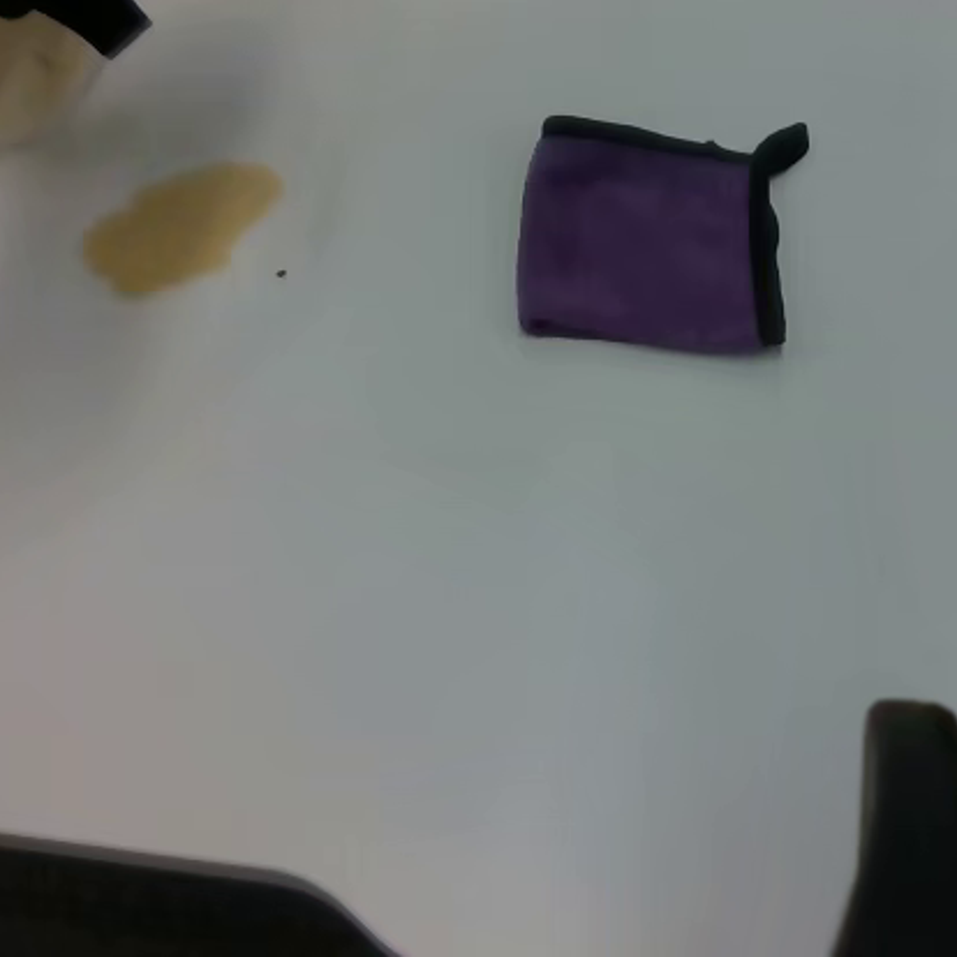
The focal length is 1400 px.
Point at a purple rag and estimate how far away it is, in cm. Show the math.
Position in the image: (643, 239)
Edges: (520, 219), (778, 241)
Size in the image = √((778 − 520)² + (241 − 219)²) = 259 px
Actual size ≈ 11.2 cm
Depth = focal length × actual size / size in the image = 1400 × 11.2 / 259 = 60.5 cm
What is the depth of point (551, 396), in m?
0.571
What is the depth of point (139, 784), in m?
0.472
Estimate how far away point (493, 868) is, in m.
0.465
